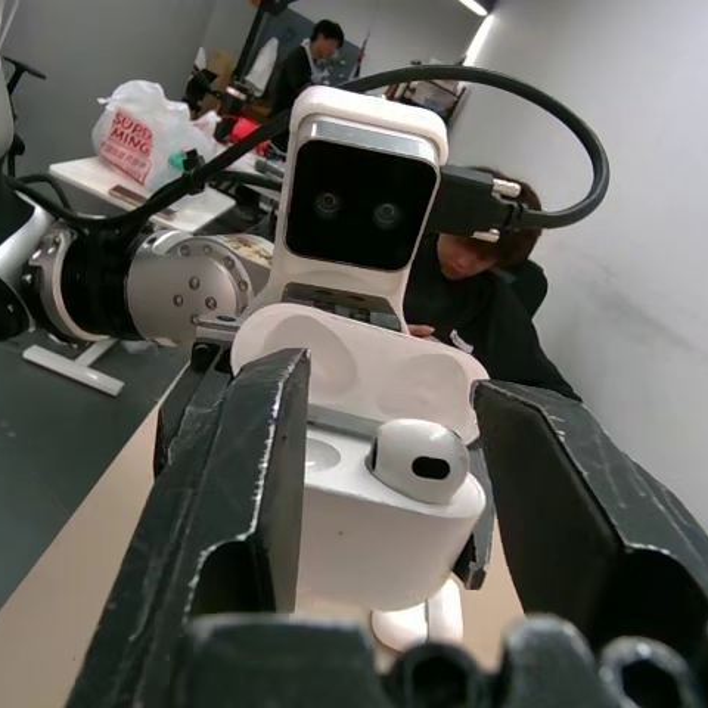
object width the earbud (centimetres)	1.8
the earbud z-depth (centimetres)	11.0
